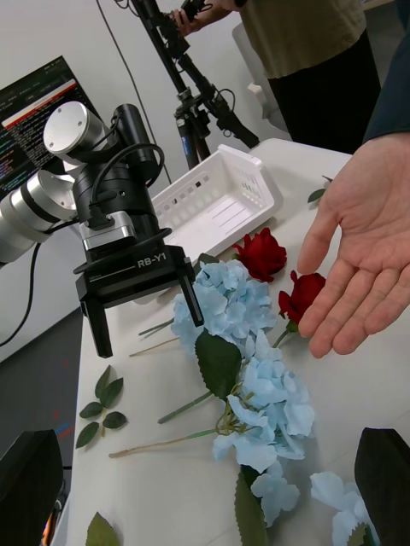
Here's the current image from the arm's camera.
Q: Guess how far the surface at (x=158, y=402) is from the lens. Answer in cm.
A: Looks like 50.5cm.
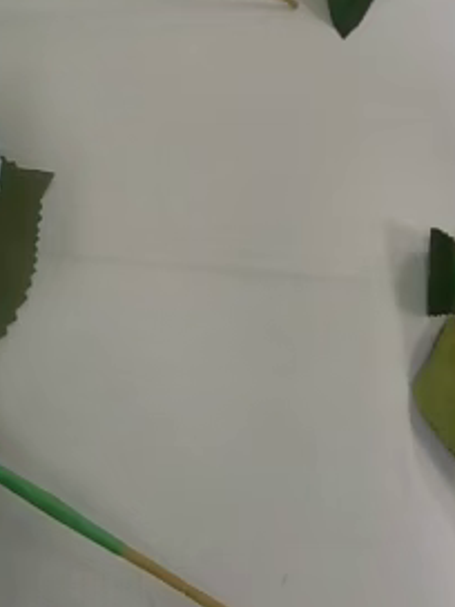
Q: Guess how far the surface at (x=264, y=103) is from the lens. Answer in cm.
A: Looks like 36.5cm.
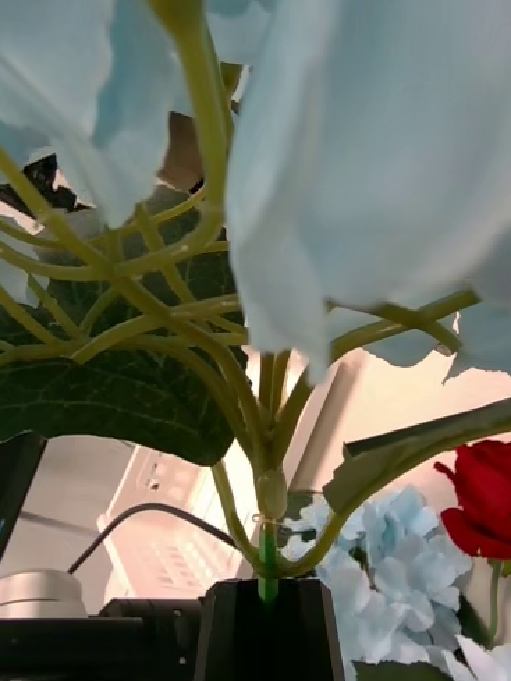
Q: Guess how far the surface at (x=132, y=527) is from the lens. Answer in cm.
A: Looks like 78.4cm.
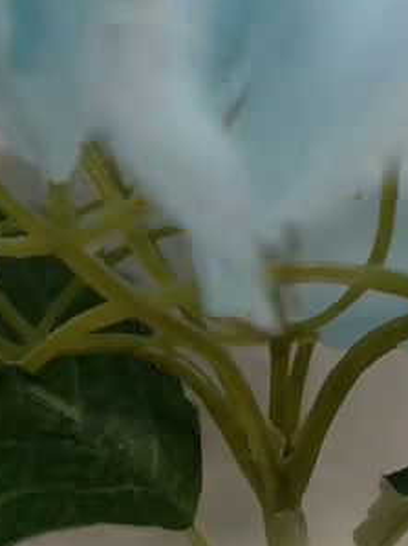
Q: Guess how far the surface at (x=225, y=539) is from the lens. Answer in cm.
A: Looks like 11.9cm.
